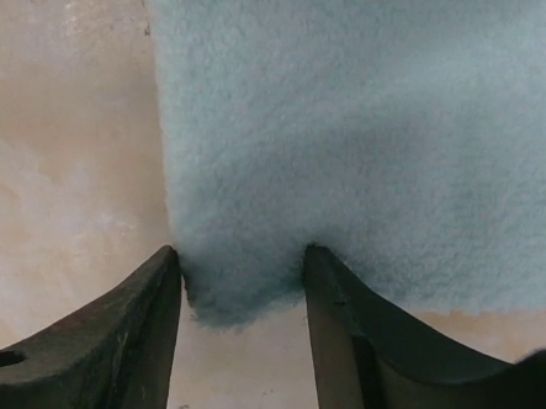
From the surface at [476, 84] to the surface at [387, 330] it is 0.068 meters.
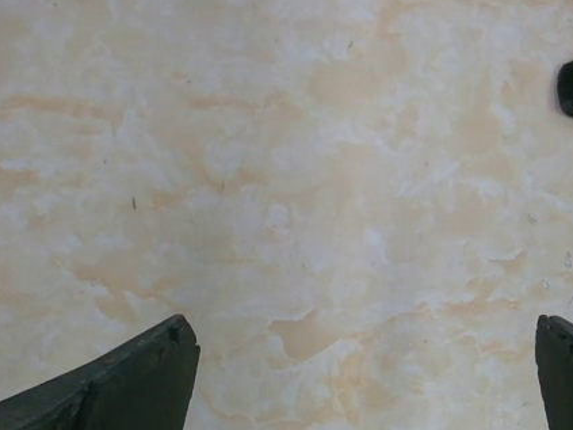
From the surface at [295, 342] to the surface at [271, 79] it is 0.181 meters.
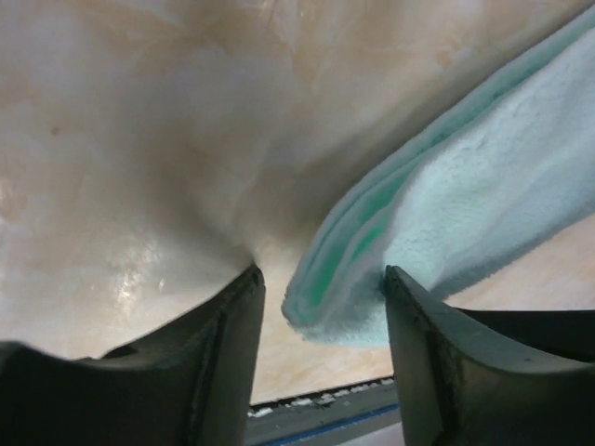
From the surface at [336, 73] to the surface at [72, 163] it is 0.068 meters.
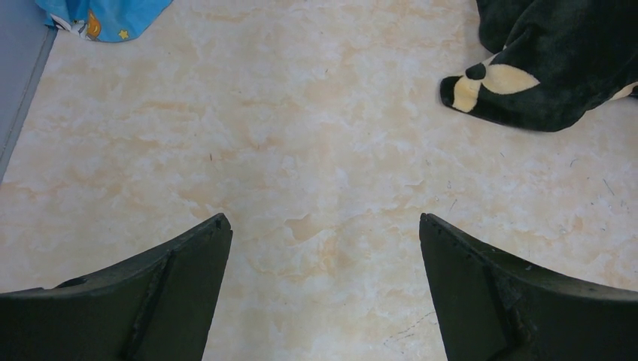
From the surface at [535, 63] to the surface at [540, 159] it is 0.125 meters.
